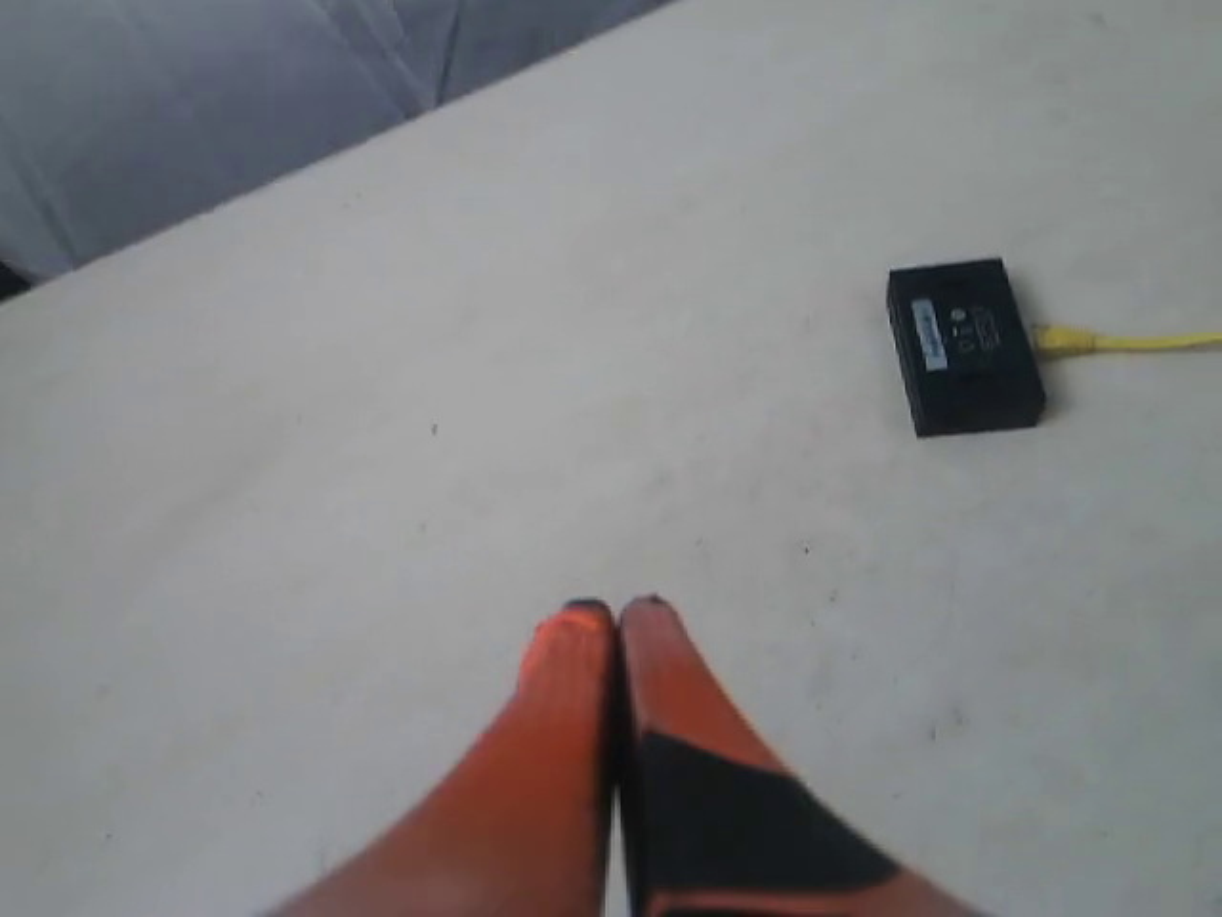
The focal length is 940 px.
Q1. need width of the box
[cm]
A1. 5.7

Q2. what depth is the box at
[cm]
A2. 43.3

